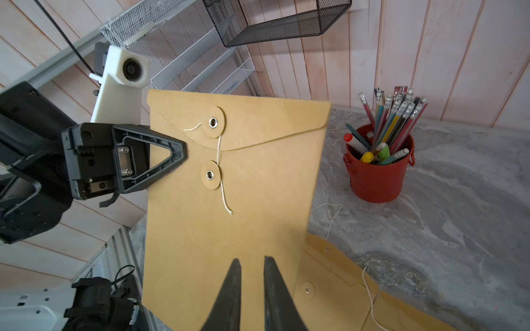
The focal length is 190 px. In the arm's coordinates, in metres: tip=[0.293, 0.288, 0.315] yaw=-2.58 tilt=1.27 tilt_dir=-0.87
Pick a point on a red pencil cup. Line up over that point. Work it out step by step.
Red pencil cup: pixel (379, 168)
Where the gripper would land: (332, 328)
Gap right in the picture: about 0.136 m
Gap up in the picture: about 0.177 m
Picture right, in the arm's axes = (cos(yaw), sin(yaw)) = (cos(-2.58), sin(-2.58)) = (-0.846, -0.533)
Picture up, in the arm's axes = (-sin(yaw), cos(yaw)) = (0.533, -0.846)
Move = gap right * picture right + gap up * picture up = 0.136 * (-0.846, -0.533) + 0.177 * (0.533, -0.846) = (-0.021, -0.222) m
Target = tip + move = (0.293, 0.288) + (-0.021, -0.222) = (0.272, 0.066) m
Length of the move = sqrt((-0.021)^2 + (-0.222)^2) = 0.223 m
Lined up already (within 0.02 m)? 0.223 >= 0.02, so no
